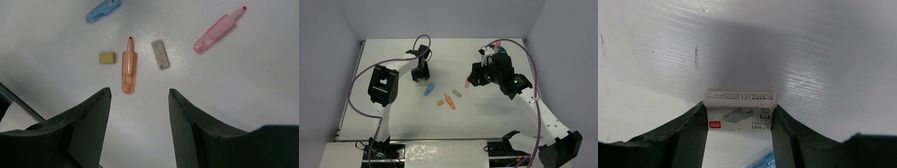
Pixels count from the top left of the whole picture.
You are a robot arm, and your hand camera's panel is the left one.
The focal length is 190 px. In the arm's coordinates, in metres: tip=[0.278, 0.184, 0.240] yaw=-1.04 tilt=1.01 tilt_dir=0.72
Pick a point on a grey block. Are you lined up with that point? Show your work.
Grey block: pixel (160, 54)
Spot straight below the gripper: (177, 91)
Offset right in the picture ≈ -0.031 m
Offset up in the picture ≈ 0.069 m
Picture right, in the arm's axes = (cos(yaw), sin(yaw)) = (cos(-1.04), sin(-1.04)) = (0.506, -0.862)
Picture up, in the arm's axes = (-sin(yaw), cos(yaw)) = (0.862, 0.506)
Move = offset right · picture right + offset up · picture up = -0.031 · (0.506, -0.862) + 0.069 · (0.862, 0.506) = (0.044, 0.062) m
Target = tip + move = (0.278, 0.184) + (0.044, 0.062) = (0.322, 0.246) m
Length of the move = √(0.044² + 0.062²) = 0.076 m
Lined up (within 0.02 m)? 0.076 ≥ 0.02, so no
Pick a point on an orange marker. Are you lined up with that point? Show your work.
Orange marker: pixel (128, 69)
Spot straight below the gripper: (177, 91)
Offset right in the picture ≈ -0.094 m
Offset up in the picture ≈ 0.041 m
Picture right, in the arm's axes = (cos(yaw), sin(yaw)) = (cos(-1.04), sin(-1.04)) = (0.506, -0.862)
Picture up, in the arm's axes = (-sin(yaw), cos(yaw)) = (0.862, 0.506)
Move = offset right · picture right + offset up · picture up = -0.094 · (0.506, -0.862) + 0.041 · (0.862, 0.506) = (-0.012, 0.102) m
Target = tip + move = (0.278, 0.184) + (-0.012, 0.102) = (0.266, 0.286) m
Length of the move = √((-0.012)² + 0.102²) = 0.103 m
Lined up (within 0.02 m)? 0.103 ≥ 0.02, so no
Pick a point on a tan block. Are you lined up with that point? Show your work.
Tan block: pixel (107, 57)
Spot straight below the gripper: (177, 91)
Offset right in the picture ≈ -0.139 m
Offset up in the picture ≈ 0.067 m
Picture right, in the arm's axes = (cos(yaw), sin(yaw)) = (cos(-1.04), sin(-1.04)) = (0.506, -0.862)
Picture up, in the arm's axes = (-sin(yaw), cos(yaw)) = (0.862, 0.506)
Move = offset right · picture right + offset up · picture up = -0.139 · (0.506, -0.862) + 0.067 · (0.862, 0.506) = (-0.013, 0.154) m
Target = tip + move = (0.278, 0.184) + (-0.013, 0.154) = (0.265, 0.338) m
Length of the move = √((-0.013)² + 0.154²) = 0.155 m
Lined up (within 0.02 m)? 0.155 ≥ 0.02, so no
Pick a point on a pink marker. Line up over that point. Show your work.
Pink marker: pixel (218, 31)
Spot straight below the gripper: (177, 91)
Offset right in the picture ≈ 0.074 m
Offset up in the picture ≈ 0.105 m
Picture right, in the arm's axes = (cos(yaw), sin(yaw)) = (cos(-1.04), sin(-1.04)) = (0.506, -0.862)
Picture up, in the arm's axes = (-sin(yaw), cos(yaw)) = (0.862, 0.506)
Move = offset right · picture right + offset up · picture up = 0.074 · (0.506, -0.862) + 0.105 · (0.862, 0.506) = (0.128, -0.011) m
Target = tip + move = (0.278, 0.184) + (0.128, -0.011) = (0.406, 0.173) m
Length of the move = √(0.128² + (-0.011)²) = 0.128 m
Lined up before moving (within 0.02 m)? 0.128 ≥ 0.02, so no
